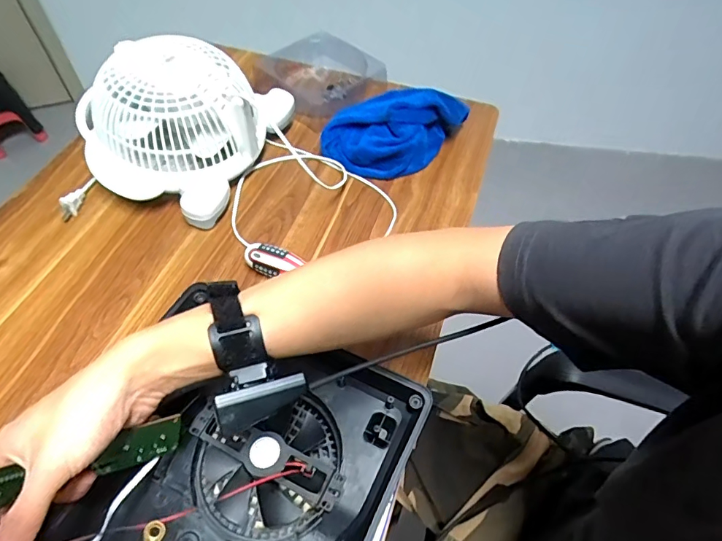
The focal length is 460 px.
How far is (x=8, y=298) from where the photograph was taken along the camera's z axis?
532 mm

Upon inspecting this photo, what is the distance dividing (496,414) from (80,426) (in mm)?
494

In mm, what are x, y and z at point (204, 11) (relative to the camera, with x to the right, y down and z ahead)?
(-427, -707, 1241)

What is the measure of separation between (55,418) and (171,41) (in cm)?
51.7

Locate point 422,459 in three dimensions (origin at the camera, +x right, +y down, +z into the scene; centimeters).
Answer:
(8.4, 25.9, 62.3)

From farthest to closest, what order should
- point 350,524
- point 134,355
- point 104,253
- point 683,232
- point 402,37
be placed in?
1. point 402,37
2. point 104,253
3. point 350,524
4. point 134,355
5. point 683,232

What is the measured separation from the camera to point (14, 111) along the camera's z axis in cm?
183.4

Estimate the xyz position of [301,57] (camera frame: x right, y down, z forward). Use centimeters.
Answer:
(-11.6, -41.8, 89.6)

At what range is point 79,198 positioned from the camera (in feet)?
2.020

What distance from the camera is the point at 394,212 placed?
634 mm

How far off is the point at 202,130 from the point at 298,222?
0.165 m

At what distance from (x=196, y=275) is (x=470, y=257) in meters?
0.371

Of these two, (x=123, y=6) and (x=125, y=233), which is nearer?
(x=125, y=233)

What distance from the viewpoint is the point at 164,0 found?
131.5 centimetres

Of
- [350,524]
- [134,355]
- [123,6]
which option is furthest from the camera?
[123,6]

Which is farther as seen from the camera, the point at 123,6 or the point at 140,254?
the point at 123,6

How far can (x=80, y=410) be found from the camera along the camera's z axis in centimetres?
28.7

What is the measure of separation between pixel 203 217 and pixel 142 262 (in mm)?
93

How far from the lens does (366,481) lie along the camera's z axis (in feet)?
1.312

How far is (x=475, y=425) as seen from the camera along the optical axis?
0.618 meters

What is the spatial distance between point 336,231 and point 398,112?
0.645ft

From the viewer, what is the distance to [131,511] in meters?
0.391

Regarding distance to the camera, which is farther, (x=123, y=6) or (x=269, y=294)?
(x=123, y=6)
